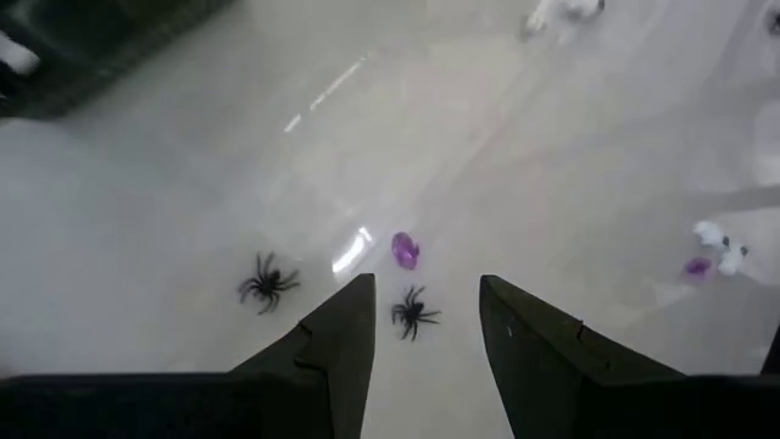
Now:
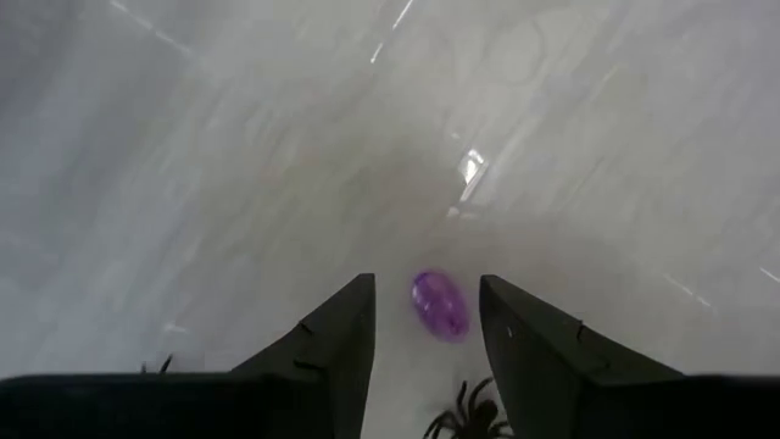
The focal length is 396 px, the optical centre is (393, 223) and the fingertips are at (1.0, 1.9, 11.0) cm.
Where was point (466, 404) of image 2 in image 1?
[410, 300]
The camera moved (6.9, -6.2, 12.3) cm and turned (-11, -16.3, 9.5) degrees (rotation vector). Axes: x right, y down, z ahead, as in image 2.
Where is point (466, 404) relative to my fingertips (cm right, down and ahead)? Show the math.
Same point in image 1: (410, 300)
Lens distortion: small
With the camera's turn undone = (410, 300) rotated by (11, 16.3, -9.5) degrees = (533, 211)
Disparity in y = 211 - 404 = -193 px
Pixels from centre = 211 - 223 = -12 px
Depth = (focal length · move down - pixels from centre · move ahead) / disparity = (396 · (-6.2) - (-12) · 12.3) / (-193) = (-2455.2 - (-147.6)) / (-193) = -2307.6 / (-193) = 12.0 cm
Right of the camera = (x - centre x) · depth / focal length = (466 - 393) · 12.0 / 396 = 2.2 cm
Down from the camera = (y - centre y) · depth / focal length = (404 - 223) · 12.0 / 396 = 5.5 cm
Offset = (right, down, depth) - fingertips = (2.2, 5.5, 12.0) - (1.0, 1.9, 11.0) = (1.2, 3.6, 1.0) cm
Between the fingers? no
